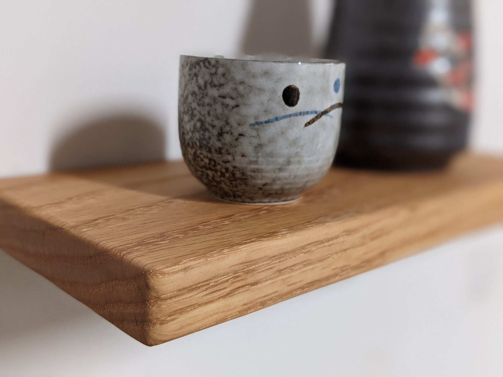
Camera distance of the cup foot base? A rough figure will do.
I'd say 25 centimetres.
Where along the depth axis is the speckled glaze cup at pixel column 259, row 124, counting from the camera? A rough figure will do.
23 centimetres or so.
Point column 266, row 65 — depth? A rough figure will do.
Looks like 23 centimetres.
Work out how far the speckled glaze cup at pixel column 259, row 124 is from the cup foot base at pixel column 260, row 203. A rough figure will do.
3 centimetres
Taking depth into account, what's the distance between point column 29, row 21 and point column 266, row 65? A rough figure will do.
Best guess: 9 centimetres.
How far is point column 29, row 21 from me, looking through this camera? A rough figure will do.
26 centimetres.
